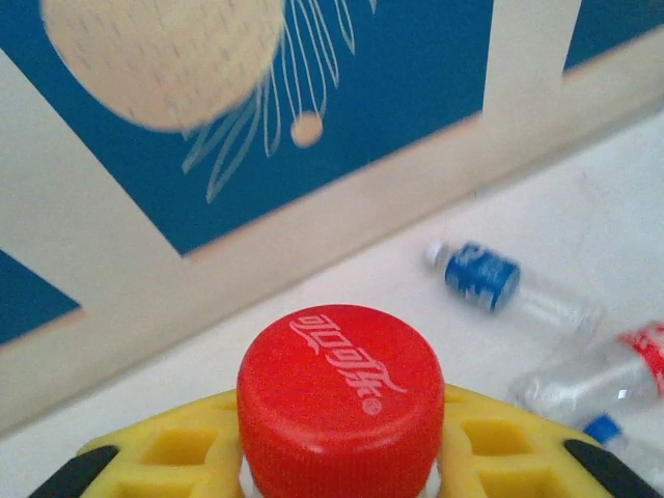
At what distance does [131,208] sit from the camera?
40.4 cm

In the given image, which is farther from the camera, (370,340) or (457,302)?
(457,302)

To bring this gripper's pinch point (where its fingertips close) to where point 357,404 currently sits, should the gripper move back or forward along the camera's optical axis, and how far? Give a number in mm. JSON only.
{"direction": "back", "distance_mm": 35}

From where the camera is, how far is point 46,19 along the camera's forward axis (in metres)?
0.276

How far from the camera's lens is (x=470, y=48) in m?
0.442

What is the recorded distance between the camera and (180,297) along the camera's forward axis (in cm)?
51.9

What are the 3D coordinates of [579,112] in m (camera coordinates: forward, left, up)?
(0.603, -0.368, 0.203)

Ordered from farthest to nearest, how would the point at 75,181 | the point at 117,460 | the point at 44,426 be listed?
1. the point at 44,426
2. the point at 75,181
3. the point at 117,460

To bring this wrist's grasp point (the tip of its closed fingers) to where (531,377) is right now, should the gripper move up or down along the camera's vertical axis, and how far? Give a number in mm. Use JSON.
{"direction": "down", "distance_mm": 92}

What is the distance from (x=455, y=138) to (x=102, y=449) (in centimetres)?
53.9

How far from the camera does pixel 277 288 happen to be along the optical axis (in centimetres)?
58.9

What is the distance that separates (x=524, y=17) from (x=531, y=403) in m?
0.404

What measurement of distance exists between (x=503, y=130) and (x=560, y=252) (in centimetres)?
18.2

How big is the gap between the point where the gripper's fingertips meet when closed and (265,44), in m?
0.337

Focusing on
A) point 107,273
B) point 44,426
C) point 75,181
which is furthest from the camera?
point 44,426

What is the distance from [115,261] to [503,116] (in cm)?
51.2

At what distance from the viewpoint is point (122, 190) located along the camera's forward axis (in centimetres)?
38.7

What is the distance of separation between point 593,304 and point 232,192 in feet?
1.429

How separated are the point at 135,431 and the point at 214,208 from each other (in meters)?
0.398

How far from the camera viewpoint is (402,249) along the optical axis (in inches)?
22.76

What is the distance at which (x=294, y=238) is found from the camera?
535 mm

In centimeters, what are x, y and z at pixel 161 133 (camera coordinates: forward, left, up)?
(36.5, 15.4, 10.4)

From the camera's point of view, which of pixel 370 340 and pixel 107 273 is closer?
pixel 370 340

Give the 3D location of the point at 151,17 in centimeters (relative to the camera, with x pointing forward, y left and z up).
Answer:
(30.1, 13.4, 17.2)

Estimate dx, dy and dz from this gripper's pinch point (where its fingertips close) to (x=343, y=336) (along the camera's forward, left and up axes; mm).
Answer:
(-23, 0, 20)

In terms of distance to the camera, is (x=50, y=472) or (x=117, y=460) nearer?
(x=117, y=460)

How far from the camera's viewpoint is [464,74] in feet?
1.521
